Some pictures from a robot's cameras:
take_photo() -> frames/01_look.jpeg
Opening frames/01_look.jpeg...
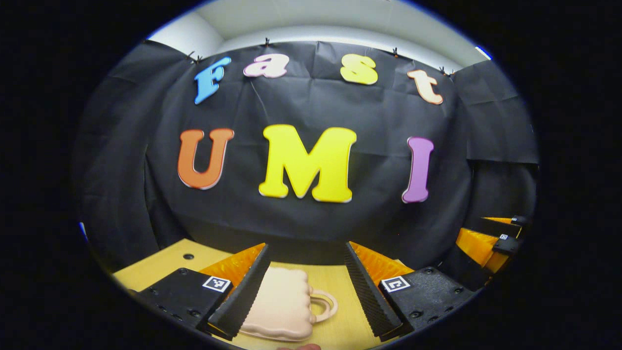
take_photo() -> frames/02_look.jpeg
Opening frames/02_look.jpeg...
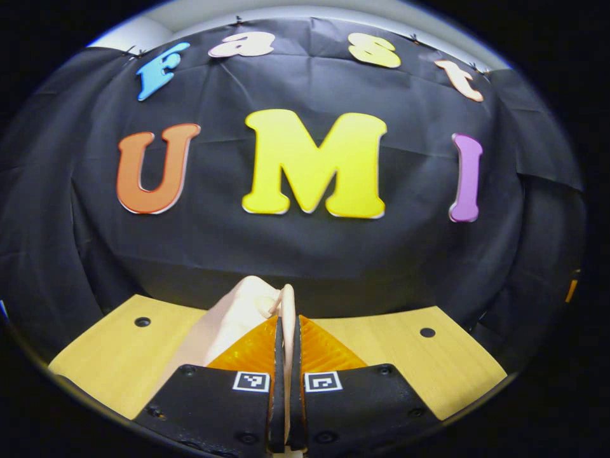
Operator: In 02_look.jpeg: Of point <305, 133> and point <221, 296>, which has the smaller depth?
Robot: point <305, 133>
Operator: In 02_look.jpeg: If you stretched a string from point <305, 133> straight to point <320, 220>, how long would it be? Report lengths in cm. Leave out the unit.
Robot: 23.3
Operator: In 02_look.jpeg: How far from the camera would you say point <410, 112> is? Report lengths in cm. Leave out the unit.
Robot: 40.9
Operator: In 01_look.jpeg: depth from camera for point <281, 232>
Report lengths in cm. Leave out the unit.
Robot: 52.6
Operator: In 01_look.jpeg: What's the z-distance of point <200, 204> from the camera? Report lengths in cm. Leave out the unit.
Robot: 52.3
